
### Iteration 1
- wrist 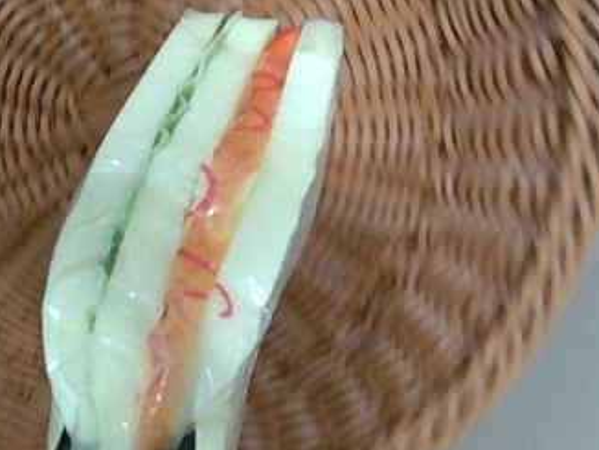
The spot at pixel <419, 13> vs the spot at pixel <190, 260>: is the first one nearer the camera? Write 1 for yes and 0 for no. 0
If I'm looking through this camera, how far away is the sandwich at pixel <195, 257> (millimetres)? 143

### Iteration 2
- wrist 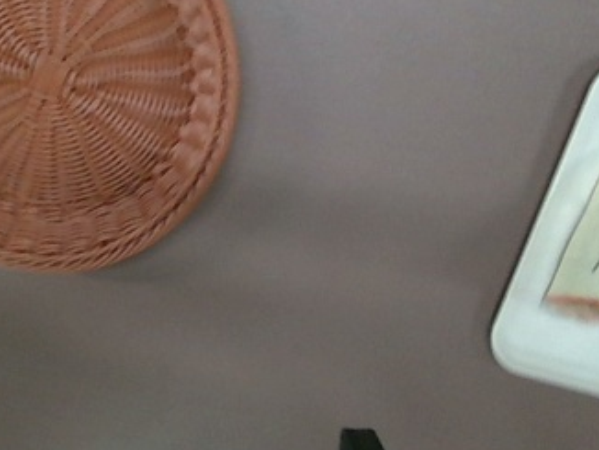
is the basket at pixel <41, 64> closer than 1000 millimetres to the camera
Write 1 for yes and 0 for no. 1
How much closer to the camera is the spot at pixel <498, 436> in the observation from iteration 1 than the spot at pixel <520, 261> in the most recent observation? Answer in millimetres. 293
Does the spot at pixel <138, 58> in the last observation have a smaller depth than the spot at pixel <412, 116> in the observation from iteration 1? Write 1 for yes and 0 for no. 0
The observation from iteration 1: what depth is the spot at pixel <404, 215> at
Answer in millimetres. 264
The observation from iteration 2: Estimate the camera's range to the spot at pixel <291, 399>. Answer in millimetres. 631
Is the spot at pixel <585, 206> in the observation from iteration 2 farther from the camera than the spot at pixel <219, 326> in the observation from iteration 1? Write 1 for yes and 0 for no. 1
